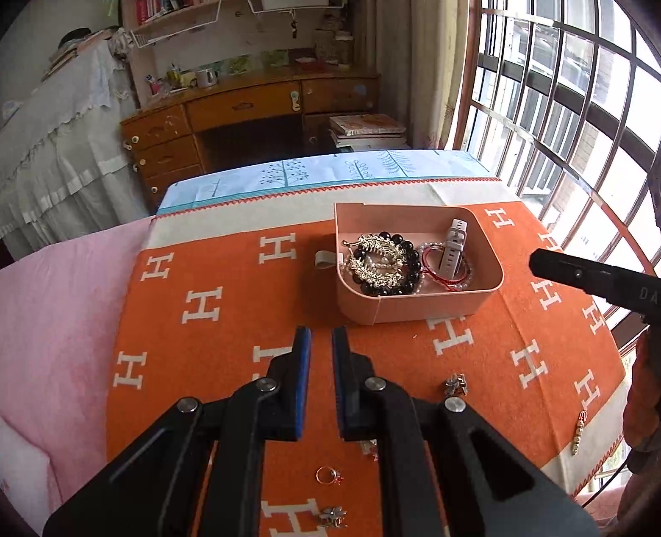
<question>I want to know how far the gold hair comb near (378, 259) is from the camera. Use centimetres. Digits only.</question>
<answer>29.6</answer>
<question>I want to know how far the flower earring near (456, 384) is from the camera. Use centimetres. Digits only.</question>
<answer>19.5</answer>
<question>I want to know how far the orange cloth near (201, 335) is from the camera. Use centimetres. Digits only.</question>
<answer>24.4</answer>
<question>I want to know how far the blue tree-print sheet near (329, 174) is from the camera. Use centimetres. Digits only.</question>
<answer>43.1</answer>
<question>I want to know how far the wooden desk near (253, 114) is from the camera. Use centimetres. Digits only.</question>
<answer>93.3</answer>
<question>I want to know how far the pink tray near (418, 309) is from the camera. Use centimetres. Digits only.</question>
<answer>23.6</answer>
